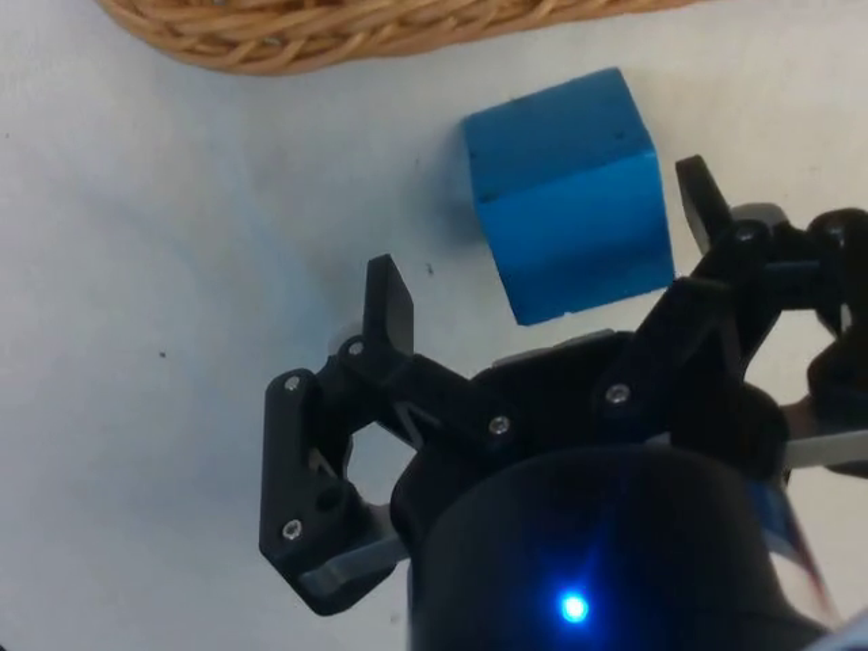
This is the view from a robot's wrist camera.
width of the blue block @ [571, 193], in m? 0.049
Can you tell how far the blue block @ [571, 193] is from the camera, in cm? 22.2
